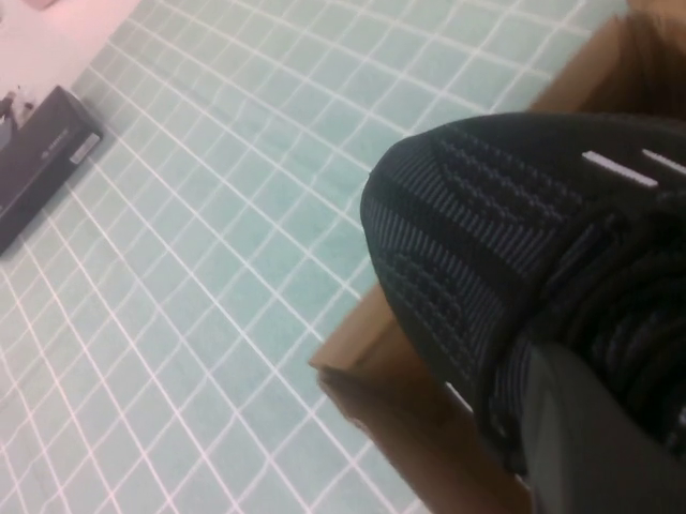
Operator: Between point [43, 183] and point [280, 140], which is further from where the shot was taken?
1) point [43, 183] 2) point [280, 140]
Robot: 1
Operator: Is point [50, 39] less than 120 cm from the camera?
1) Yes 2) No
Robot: 1
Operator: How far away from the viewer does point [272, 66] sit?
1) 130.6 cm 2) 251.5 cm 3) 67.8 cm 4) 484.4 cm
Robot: 3
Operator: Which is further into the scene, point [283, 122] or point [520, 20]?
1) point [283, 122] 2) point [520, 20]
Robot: 1
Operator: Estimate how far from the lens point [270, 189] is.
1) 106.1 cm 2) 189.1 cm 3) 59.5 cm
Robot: 3
